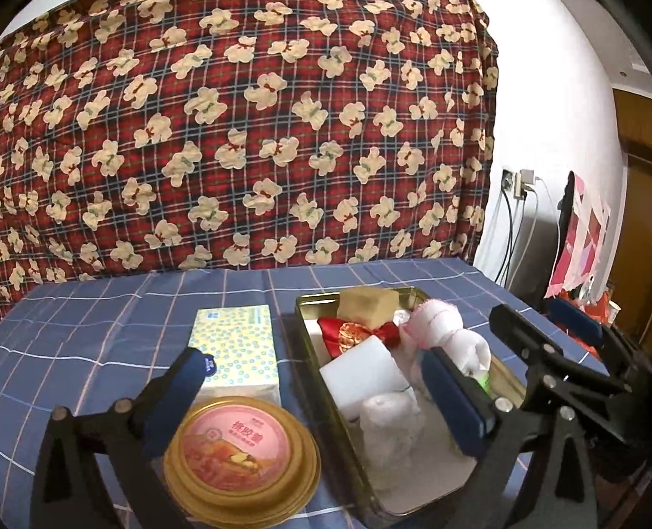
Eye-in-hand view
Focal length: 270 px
Between the desk at pixel (105, 325) and the surface at (164, 419), the one more in the foreground is the surface at (164, 419).
Of the tissue pack at pixel (238, 351) and the draped bear-print cloth at pixel (234, 132), the one in front from the camera's view is the tissue pack.
Of the surface at (188, 363) and the surface at (499, 248), the more distant from the viewpoint is the surface at (499, 248).
